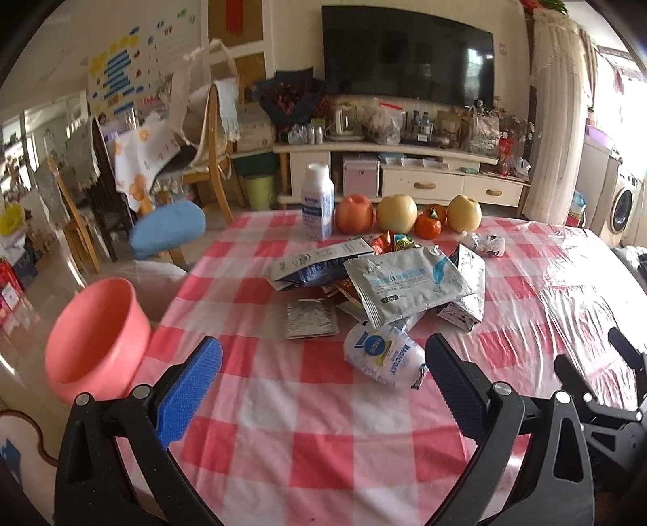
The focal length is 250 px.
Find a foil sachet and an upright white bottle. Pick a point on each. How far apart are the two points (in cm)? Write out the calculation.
Foil sachet: at (310, 318), depth ≈ 29.6 cm
Upright white bottle: at (319, 206), depth ≈ 41.5 cm
Difference in the image plane ≈ 16.4 cm
Depth difference = 41.5 − 29.6 = 11.9 cm
Distance = √(difference in the image plane² + depth difference²) = √(16.4² + 11.9²) = 20.3 cm
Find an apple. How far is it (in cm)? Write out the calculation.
Pixel: (353, 213)
Edges: (334, 214), (373, 214)
Size in pixels = 373 − 334 = 39 px
Actual size ≈ 7.3 cm
Depth = focal length × actual size ÷ size in pixels = 250 × 7.3 ÷ 39 = 46.8 cm
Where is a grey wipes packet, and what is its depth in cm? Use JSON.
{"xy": [408, 282], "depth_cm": 27.1}
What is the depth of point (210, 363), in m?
0.093
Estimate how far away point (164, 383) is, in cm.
6.7
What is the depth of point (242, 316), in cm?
31.3
